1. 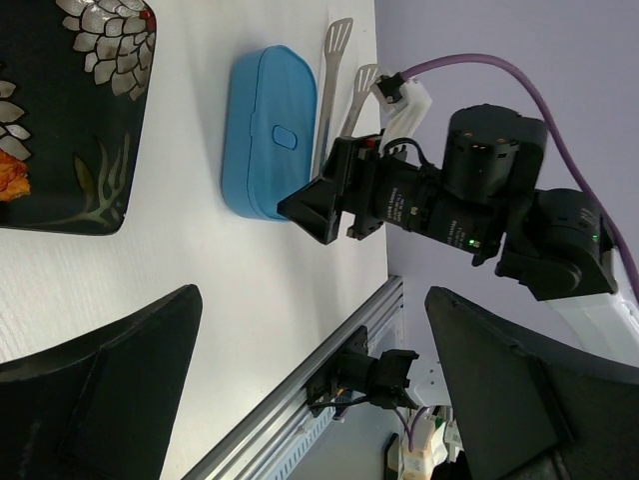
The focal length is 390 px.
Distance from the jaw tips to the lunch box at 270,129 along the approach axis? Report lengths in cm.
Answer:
27.8 centimetres more.
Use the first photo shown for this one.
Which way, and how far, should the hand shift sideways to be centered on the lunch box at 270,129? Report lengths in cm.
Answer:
Around 5.4 centimetres to the left.
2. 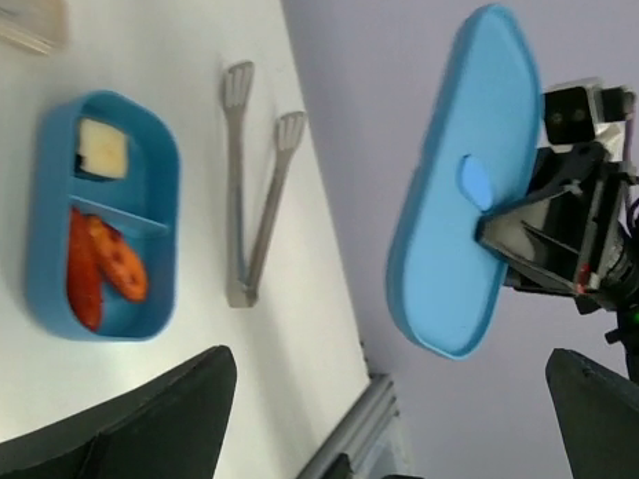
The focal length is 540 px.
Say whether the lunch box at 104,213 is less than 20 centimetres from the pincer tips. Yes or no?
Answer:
No
